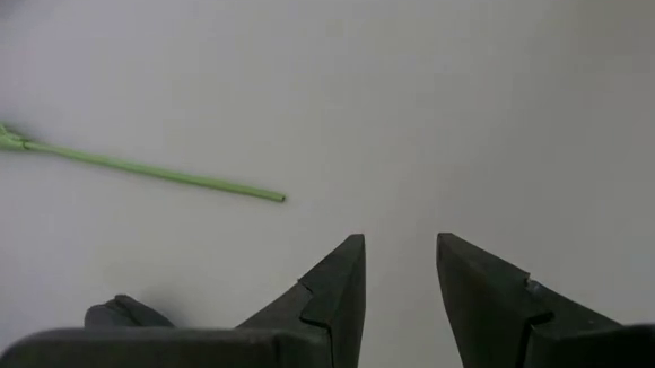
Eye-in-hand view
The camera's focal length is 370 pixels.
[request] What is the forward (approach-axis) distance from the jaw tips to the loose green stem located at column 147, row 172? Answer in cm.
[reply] 12.7
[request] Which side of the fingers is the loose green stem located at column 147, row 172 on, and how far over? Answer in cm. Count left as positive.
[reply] 15.0
